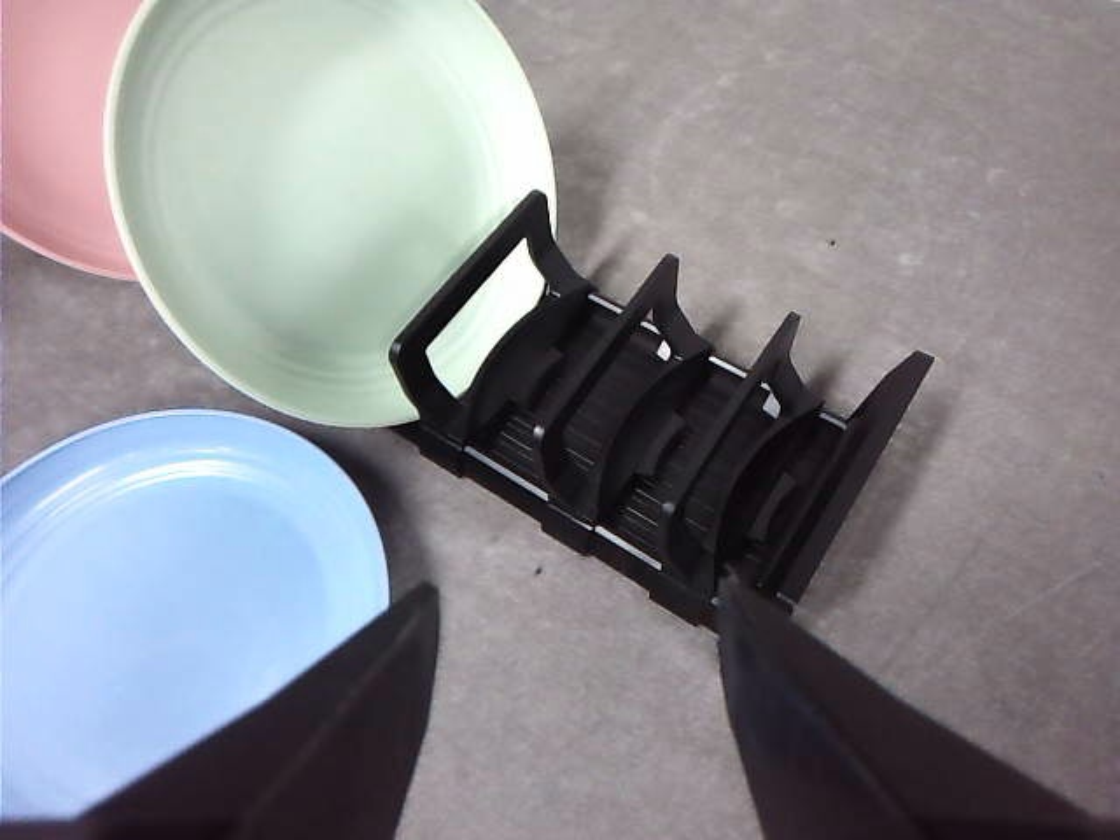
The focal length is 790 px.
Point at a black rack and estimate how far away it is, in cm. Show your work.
Location: (702, 450)
Edge pixels: (445, 284), (848, 510)
Size in the image = sqrt((848 - 445)^2 + (510 - 284)^2) = 462 px
Actual size ≈ 17.7 cm
Depth = focal length * actual size / size in the image = 790 * 17.7 / 462 = 30.3 cm
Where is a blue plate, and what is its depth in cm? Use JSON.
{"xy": [193, 552], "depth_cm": 34.5}
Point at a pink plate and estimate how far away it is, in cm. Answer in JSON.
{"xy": [60, 42], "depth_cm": 37.2}
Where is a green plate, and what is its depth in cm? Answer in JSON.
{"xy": [312, 158], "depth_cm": 33.3}
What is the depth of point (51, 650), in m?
0.326
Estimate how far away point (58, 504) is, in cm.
34.7
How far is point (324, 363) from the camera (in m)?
0.339
